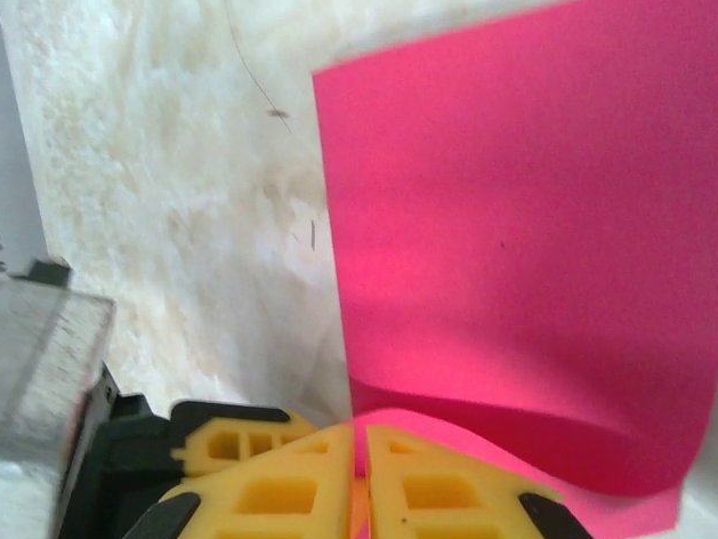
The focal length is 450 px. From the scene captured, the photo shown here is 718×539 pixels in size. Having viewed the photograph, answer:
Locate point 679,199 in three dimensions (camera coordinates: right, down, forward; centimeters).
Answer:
(5.6, -1.2, 7.8)

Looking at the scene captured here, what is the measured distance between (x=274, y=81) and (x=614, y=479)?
0.490ft

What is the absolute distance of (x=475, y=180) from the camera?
0.10m

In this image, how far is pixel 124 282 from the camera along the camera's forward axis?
1.016 feet

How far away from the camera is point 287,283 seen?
170mm

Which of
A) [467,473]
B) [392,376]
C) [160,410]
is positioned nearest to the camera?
[467,473]

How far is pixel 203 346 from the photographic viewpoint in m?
0.23

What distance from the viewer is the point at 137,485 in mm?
121

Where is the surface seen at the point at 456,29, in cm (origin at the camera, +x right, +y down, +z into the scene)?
(2.2, -5.5, 10.3)

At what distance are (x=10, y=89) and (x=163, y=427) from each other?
0.51 meters

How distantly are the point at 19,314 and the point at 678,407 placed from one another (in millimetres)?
124

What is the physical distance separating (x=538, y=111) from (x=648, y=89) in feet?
0.06

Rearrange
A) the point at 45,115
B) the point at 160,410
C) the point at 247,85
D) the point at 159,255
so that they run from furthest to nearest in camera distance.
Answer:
the point at 45,115, the point at 160,410, the point at 159,255, the point at 247,85

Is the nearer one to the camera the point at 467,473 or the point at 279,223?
the point at 467,473

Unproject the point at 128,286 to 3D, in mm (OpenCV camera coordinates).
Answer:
(-157, 11, 305)

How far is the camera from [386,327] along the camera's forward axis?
134 mm

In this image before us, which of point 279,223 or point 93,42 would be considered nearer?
point 279,223

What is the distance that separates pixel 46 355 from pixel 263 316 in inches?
4.34

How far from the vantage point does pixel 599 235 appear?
8.8 cm

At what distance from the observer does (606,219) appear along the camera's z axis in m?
0.09

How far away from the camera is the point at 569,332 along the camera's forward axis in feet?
0.31

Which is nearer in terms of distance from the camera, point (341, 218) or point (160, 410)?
point (341, 218)

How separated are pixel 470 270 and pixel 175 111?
0.552 ft
